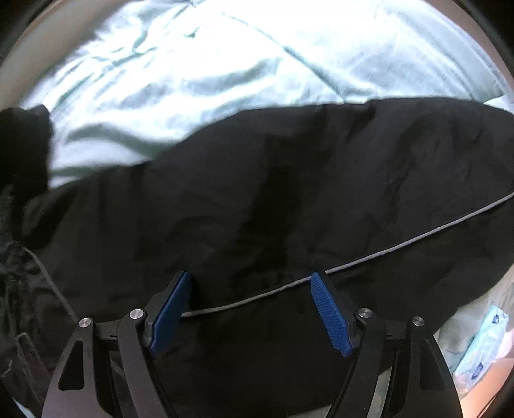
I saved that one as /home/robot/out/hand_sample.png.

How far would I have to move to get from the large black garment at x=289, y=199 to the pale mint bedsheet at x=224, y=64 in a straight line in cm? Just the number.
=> 17.3
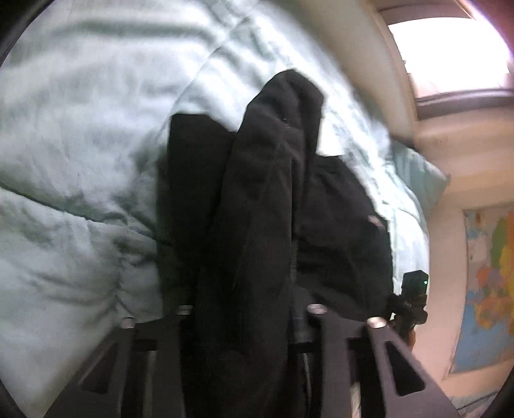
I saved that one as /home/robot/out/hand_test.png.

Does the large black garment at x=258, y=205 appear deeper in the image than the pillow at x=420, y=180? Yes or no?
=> no
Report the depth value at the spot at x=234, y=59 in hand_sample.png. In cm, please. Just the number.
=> 17.4
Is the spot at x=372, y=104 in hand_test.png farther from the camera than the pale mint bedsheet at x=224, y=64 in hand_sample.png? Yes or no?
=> yes
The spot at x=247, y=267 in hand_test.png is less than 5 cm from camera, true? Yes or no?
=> no
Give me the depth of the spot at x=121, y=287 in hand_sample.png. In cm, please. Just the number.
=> 12.8
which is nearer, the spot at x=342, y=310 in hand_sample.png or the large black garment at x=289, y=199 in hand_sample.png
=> spot at x=342, y=310 in hand_sample.png
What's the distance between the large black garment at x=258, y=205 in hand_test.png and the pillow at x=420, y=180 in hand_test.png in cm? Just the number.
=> 94.4
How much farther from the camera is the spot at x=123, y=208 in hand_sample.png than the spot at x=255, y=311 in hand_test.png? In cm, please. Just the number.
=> 6.1
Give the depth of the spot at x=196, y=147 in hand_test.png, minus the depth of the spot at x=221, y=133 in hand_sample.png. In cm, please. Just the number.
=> -3.5
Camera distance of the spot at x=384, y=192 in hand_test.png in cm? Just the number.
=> 59.0
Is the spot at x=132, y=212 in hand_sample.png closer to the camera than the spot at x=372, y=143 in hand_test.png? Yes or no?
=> yes
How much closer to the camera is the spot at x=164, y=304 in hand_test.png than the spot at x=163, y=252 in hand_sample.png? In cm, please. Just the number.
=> 2.1
